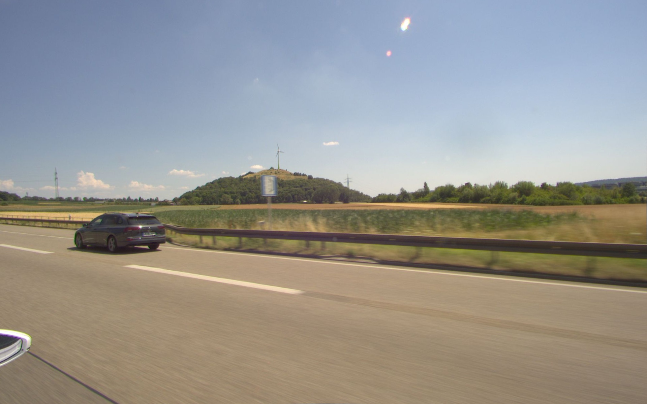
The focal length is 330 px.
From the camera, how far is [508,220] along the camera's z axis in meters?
22.3

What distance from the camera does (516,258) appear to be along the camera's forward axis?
346 inches

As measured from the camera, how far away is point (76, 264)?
9.55 metres

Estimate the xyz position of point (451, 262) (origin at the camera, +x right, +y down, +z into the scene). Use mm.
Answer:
(3430, 1405, 8889)

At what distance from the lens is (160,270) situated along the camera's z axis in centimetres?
865

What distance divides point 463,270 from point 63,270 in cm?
1034

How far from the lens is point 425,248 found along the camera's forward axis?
35.9 ft

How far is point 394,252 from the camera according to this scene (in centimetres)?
1055

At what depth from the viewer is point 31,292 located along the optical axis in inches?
246

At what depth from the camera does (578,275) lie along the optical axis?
735 centimetres

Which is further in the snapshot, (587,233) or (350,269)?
(587,233)

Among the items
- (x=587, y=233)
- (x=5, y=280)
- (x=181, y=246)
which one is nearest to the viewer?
(x=5, y=280)

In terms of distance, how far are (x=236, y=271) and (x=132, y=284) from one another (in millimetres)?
2360

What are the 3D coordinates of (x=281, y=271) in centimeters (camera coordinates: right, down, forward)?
(-109, 156, 853)

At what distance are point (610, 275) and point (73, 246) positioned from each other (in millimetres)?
18318

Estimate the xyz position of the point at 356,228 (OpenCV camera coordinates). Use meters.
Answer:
(2.04, 1.20, 20.92)

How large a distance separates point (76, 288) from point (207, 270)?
2814mm

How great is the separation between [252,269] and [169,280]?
2.09m

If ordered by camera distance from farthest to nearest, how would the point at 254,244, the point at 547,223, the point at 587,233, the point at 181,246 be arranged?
the point at 547,223
the point at 181,246
the point at 254,244
the point at 587,233

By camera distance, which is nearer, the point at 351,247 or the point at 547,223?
the point at 351,247

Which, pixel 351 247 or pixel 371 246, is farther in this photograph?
pixel 371 246

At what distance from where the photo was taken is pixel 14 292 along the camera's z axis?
629cm

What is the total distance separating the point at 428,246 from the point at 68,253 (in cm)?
1241
